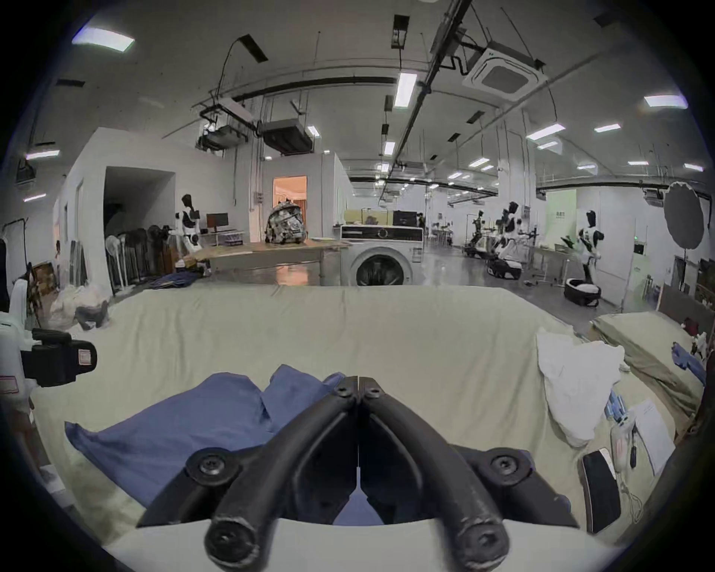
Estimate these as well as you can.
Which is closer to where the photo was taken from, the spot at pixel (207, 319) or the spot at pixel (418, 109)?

The spot at pixel (207, 319)

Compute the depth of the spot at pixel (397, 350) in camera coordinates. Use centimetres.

49 cm

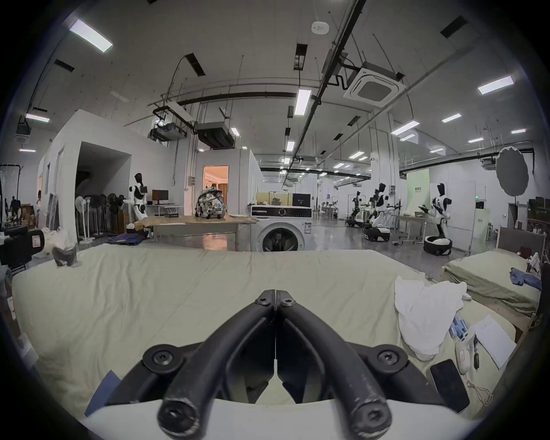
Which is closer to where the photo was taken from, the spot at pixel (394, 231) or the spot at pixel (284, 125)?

The spot at pixel (394, 231)

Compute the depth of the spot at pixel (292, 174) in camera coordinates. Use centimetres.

777 cm

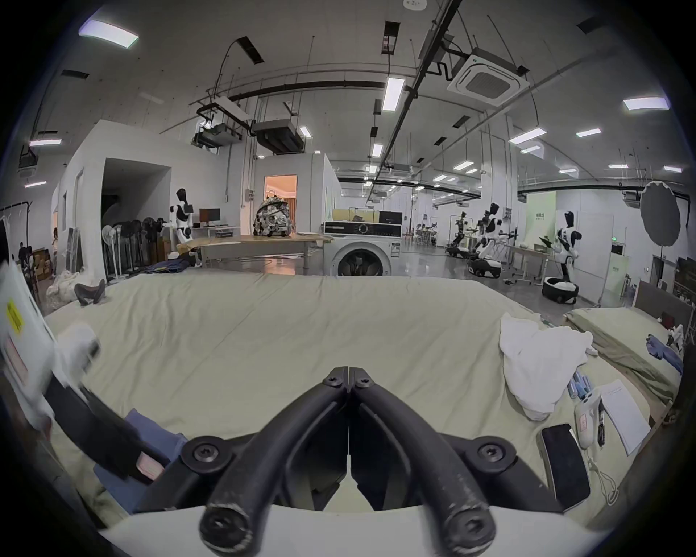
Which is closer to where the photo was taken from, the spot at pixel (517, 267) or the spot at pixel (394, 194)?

The spot at pixel (517, 267)

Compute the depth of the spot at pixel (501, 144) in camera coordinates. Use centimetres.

448 cm

